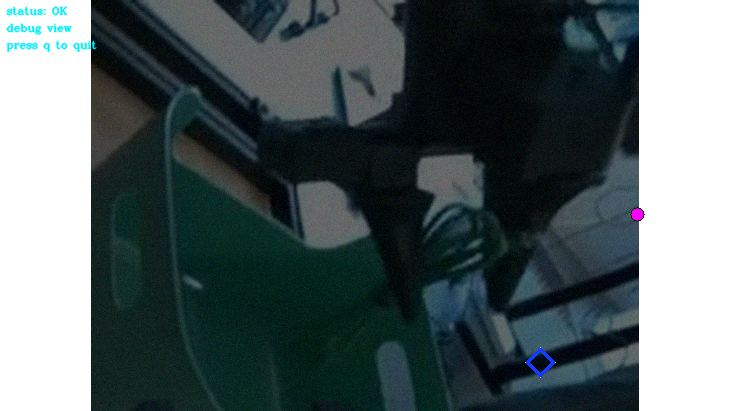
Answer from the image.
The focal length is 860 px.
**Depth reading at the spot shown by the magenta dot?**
3.77 m

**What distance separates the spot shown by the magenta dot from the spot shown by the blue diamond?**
0.76 m

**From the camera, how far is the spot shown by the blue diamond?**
3.48 m

